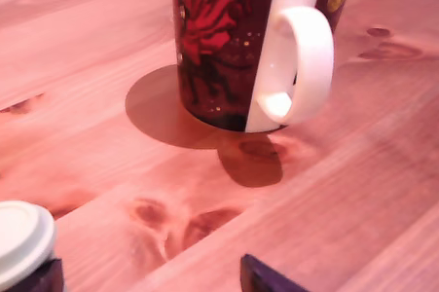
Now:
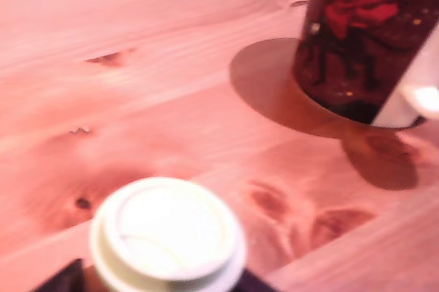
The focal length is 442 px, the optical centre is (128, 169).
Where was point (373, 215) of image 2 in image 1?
[239, 211]
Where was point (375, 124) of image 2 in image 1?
[248, 130]
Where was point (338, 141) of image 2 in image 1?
[215, 151]
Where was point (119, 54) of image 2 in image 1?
[28, 101]
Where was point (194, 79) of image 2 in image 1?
[93, 114]
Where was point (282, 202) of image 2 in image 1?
[162, 213]
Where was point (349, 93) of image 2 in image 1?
[218, 108]
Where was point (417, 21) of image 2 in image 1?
[246, 43]
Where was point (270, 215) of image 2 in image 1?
[150, 226]
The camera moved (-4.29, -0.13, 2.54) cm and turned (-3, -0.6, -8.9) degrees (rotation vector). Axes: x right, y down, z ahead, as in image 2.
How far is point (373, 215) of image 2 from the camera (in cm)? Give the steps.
Match in image 1: (239, 211)
Lens distortion: small
With the camera's turn undone = (239, 211) rotated by (3, 0.6, 8.9) degrees = (237, 205)
Disparity in x = 237 - 373 = -136 px
Pixels from centre = 237 - 128 = 109 px
Depth = (focal length * move right - pixels from centre * move ahead) / disparity = (442 * (-4.29) - 109 * 2.54) / (-136) = (-1896.18 - 276.86) / (-136) = -2173.04 / (-136) = 16.0 cm
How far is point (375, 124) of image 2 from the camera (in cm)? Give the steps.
Match in image 1: (248, 130)
Lens distortion: small
With the camera's turn undone = (248, 130) rotated by (3, 0.6, 8.9) degrees = (260, 126)
Disparity in x = 260 - 375 = -115 px
Pixels from centre = 260 - 128 = 132 px
Depth = (focal length * move right - pixels from centre * move ahead) / disparity = (442 * (-4.29) - 132 * 2.54) / (-115) = (-1896.18 - 335.28) / (-115) = -2231.46 / (-115) = 19.4 cm
